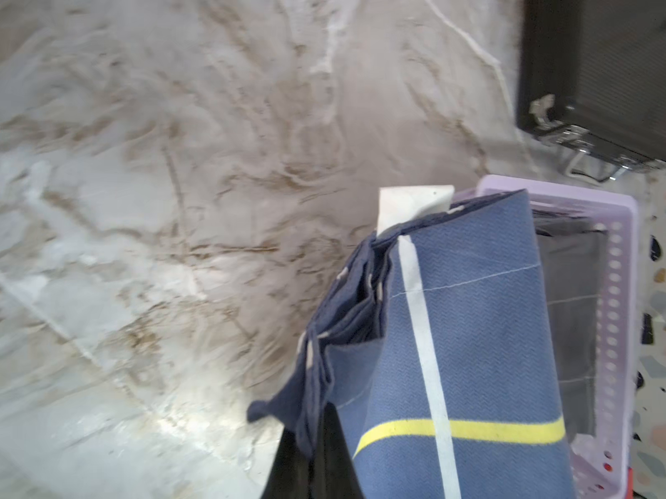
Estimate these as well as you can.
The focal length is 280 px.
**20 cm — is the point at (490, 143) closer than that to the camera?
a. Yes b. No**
b.

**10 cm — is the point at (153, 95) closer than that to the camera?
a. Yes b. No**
b.

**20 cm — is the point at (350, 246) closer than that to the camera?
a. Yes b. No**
b.

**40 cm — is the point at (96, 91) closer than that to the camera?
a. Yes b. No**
a.

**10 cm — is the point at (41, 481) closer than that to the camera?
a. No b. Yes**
a.

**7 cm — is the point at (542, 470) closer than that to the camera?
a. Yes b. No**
b.

